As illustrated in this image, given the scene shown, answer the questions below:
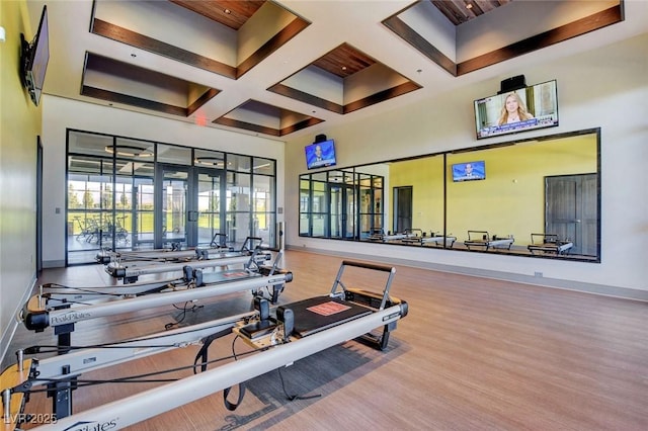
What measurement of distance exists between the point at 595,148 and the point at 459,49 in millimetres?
2875

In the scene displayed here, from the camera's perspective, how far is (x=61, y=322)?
2.29 meters

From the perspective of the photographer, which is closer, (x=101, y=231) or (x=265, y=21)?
(x=265, y=21)

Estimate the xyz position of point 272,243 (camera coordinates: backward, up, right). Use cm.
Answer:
(-1076, -100, -183)

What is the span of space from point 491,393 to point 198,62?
6.09m

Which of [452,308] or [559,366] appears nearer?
[559,366]

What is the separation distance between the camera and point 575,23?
438 centimetres

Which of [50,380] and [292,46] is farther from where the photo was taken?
[292,46]

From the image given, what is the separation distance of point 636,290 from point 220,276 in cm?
589

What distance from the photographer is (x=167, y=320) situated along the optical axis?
11.4 feet

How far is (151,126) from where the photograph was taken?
7965mm

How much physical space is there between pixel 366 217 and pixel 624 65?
669 centimetres

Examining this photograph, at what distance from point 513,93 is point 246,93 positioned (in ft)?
17.1

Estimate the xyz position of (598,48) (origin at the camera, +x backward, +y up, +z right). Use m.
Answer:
(-4.68, 2.61, 4.28)

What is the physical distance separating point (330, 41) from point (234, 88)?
8.36 ft

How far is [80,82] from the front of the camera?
19.5 ft

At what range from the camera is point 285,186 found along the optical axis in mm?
10844

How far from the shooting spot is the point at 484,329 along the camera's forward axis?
3176mm

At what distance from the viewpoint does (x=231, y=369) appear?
1531 mm

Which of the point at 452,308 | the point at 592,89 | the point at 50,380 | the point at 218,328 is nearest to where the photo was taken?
the point at 50,380

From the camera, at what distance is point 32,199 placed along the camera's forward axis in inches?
183

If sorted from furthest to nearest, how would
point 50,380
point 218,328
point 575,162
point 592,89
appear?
point 575,162 > point 592,89 > point 218,328 > point 50,380

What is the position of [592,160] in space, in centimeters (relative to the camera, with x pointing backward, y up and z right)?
(-529, 97, 473)
